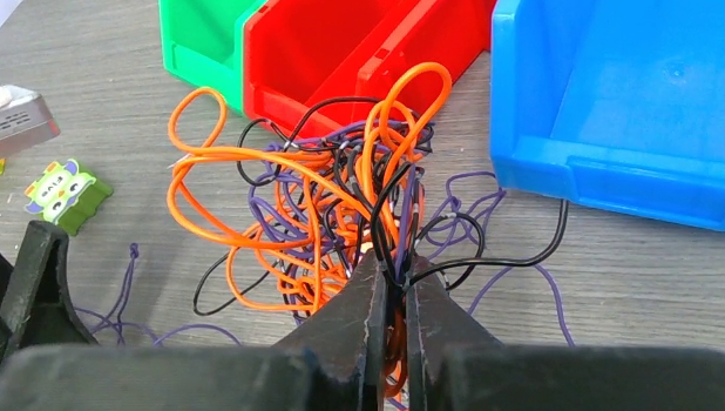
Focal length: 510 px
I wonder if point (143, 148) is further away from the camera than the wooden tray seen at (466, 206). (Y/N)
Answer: I'd need a view that shows the wooden tray, and this one doesn't.
How far away does point (143, 142) sit from the point where this was shot? Tell me briefly.
Answer: The depth at point (143, 142) is 45.9 centimetres.
